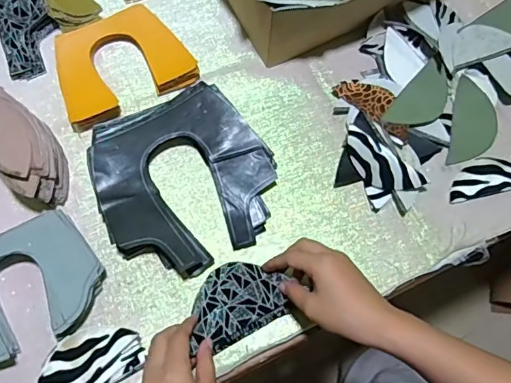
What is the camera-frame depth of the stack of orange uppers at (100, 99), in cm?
58.9
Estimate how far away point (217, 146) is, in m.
0.511
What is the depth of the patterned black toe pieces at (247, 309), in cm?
47.9
